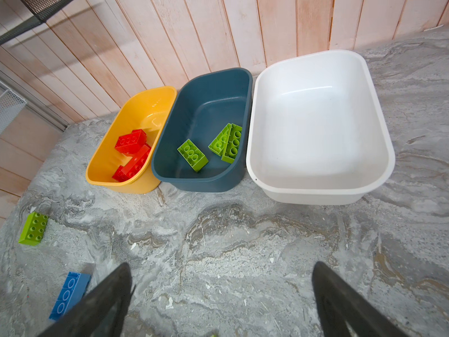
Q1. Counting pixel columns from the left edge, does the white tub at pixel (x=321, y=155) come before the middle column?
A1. no

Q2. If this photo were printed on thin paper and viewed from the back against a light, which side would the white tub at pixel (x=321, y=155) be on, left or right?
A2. left

